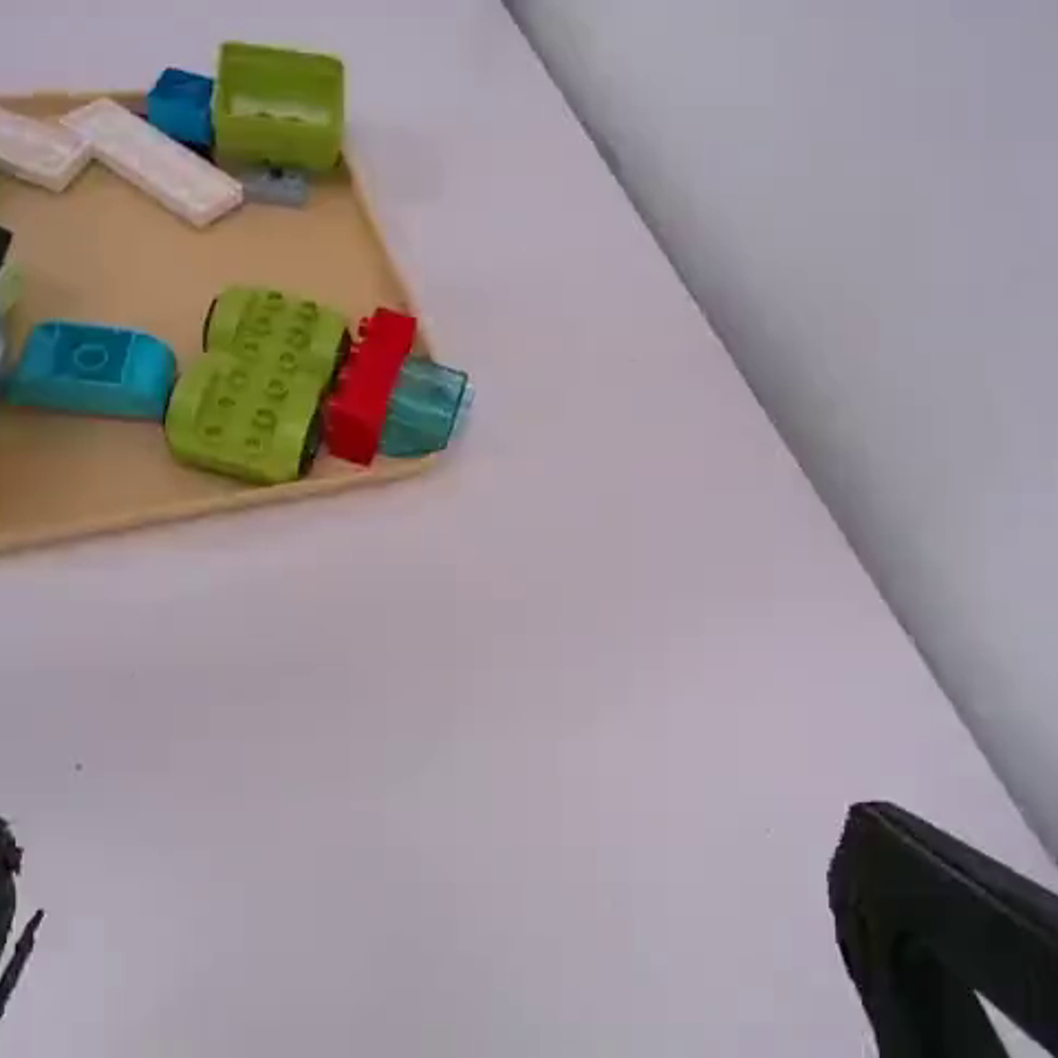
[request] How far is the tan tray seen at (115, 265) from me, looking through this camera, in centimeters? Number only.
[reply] 41.0
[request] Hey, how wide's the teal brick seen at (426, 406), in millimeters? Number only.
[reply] 30
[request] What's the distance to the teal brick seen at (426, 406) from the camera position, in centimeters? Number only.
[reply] 36.5
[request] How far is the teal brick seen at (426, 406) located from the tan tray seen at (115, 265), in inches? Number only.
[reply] 6.8
